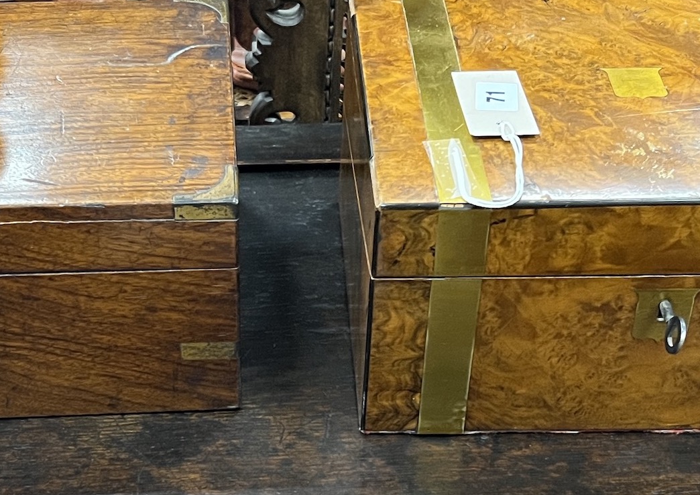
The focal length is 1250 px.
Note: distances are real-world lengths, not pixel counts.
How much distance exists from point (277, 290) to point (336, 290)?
5 centimetres

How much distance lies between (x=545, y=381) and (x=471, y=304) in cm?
10

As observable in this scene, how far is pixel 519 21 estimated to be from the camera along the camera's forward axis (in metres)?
1.01

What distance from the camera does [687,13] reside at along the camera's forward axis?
1.03 meters

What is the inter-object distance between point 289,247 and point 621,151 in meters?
0.36

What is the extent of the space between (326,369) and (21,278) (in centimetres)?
27

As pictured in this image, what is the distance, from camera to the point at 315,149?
4.04 feet

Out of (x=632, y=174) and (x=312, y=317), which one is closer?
(x=632, y=174)

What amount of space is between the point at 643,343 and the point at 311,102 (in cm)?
49

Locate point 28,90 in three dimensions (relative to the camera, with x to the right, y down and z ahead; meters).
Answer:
(-0.24, -0.12, 0.94)

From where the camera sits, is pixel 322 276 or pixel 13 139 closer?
pixel 13 139

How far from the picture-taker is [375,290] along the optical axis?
86cm

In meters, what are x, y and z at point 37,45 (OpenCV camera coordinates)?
(-0.25, -0.16, 0.99)

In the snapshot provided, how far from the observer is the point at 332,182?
3.99 feet

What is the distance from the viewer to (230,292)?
877mm

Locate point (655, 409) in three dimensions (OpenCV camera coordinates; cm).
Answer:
(23, 12, 94)

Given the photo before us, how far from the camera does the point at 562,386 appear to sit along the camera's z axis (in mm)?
922

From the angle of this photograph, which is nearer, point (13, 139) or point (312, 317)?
point (13, 139)

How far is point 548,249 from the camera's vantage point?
850 millimetres

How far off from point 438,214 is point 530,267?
78 mm

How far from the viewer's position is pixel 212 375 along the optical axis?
932 mm
